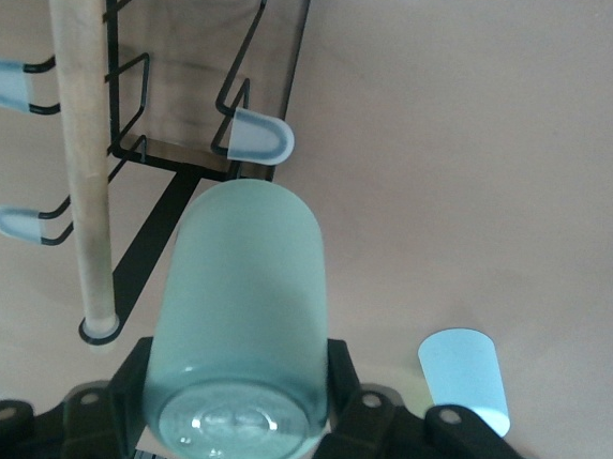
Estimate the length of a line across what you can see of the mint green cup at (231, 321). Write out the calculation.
Actual size ≈ 5.5 cm
Edge pixels: (158, 321), (326, 321)
Apparent size = 326 − 158 = 168 px
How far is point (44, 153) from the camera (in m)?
0.354
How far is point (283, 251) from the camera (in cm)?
14.6
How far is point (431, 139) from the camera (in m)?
0.306
